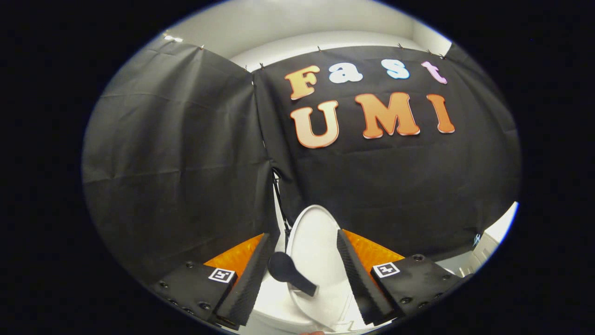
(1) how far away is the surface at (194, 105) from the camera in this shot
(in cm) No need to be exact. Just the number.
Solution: 60
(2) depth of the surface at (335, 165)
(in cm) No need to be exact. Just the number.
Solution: 101
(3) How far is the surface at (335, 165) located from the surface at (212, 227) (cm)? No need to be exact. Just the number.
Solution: 87
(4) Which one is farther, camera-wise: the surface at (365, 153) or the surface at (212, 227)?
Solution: surface at (365, 153)
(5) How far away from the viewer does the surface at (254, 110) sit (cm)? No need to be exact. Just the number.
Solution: 112
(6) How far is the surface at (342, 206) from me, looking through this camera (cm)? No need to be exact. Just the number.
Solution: 104
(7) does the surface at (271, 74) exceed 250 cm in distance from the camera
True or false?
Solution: False
